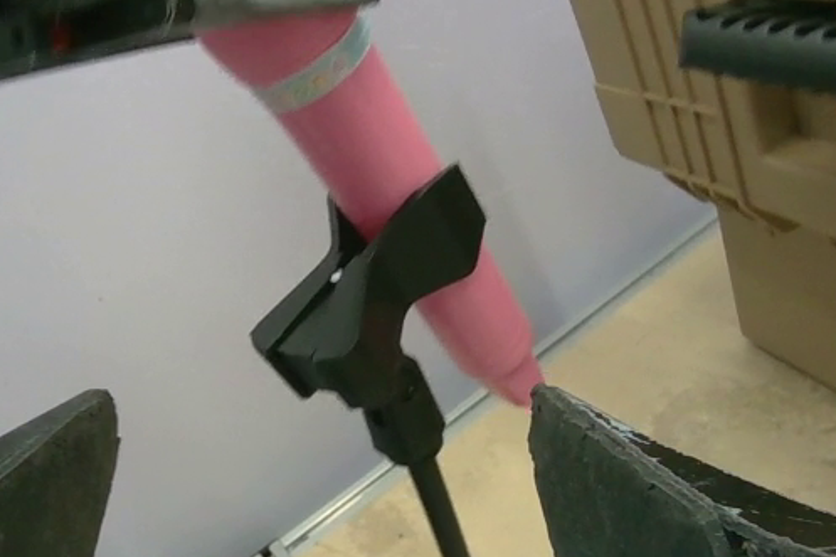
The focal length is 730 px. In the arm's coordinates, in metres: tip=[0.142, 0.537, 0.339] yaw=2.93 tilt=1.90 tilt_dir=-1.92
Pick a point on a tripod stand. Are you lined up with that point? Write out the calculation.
Tripod stand: pixel (327, 335)
Where the gripper would land if lowered straight down: (313, 445)
Offset right in the picture ≈ 0.000 m
Offset up in the picture ≈ 0.062 m
Picture right, in the arm's axes = (cos(yaw), sin(yaw)) = (cos(2.93), sin(2.93)) = (-0.978, 0.210)
Picture up, in the arm's axes = (-sin(yaw), cos(yaw)) = (-0.210, -0.978)
Move = offset right × picture right + offset up × picture up = 0.000 × (-0.978, 0.210) + 0.062 × (-0.210, -0.978) = (-0.013, -0.061) m
New position = tip + move = (0.142, 0.537) + (-0.013, -0.061) = (0.129, 0.476) m
Length of the move = √((-0.013)² + (-0.061)²) = 0.062 m
Lined up (within 0.02 m)? 0.062 ≥ 0.02, so no
